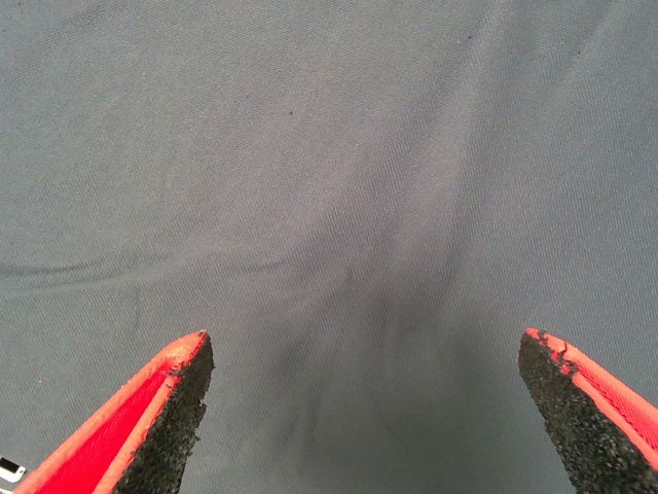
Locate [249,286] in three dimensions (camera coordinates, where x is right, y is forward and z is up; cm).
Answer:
(-3.4, 16.2, -1.3)

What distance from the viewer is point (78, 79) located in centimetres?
14.7

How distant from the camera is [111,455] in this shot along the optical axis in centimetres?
6.1

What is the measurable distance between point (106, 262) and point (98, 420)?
0.359 feet

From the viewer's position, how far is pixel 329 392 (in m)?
0.170

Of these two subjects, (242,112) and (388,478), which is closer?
(242,112)

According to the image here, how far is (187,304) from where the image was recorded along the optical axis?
162mm

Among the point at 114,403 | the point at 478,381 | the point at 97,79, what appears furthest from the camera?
the point at 478,381

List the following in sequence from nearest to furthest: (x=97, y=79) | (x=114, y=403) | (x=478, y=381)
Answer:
(x=114, y=403), (x=97, y=79), (x=478, y=381)

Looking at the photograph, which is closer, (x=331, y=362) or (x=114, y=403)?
(x=114, y=403)

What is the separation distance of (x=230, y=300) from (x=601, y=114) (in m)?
0.167

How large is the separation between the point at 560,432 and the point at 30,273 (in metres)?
0.187

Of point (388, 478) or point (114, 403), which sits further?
point (388, 478)

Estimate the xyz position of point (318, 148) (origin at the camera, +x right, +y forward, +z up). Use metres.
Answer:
(-0.005, 0.155, 0.041)

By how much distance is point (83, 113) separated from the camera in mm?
149

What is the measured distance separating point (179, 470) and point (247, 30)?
145mm

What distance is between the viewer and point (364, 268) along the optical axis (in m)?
0.162

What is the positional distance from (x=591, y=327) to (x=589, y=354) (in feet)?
0.040

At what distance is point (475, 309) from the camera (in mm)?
167

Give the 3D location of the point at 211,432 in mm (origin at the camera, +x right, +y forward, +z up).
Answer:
(-52, 170, -77)

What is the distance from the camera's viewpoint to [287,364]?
0.549 ft

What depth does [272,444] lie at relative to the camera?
173mm
